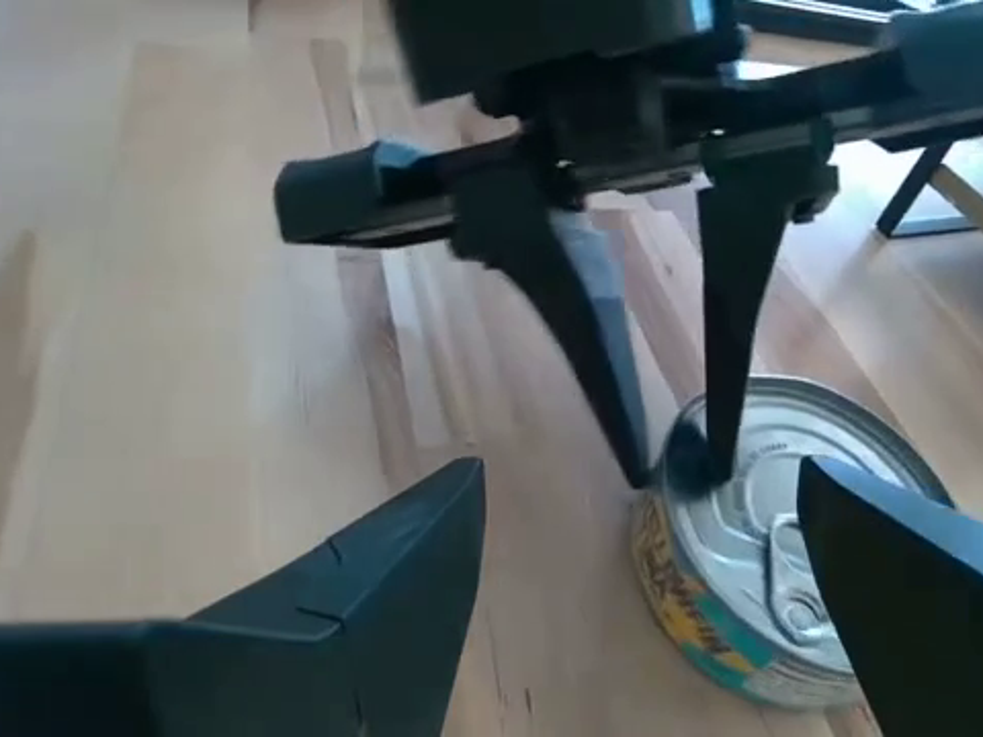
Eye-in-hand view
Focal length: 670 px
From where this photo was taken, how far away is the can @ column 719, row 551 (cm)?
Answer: approximately 15.8 cm
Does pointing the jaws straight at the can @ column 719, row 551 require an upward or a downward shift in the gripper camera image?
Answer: down
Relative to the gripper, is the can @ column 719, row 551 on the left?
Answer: no
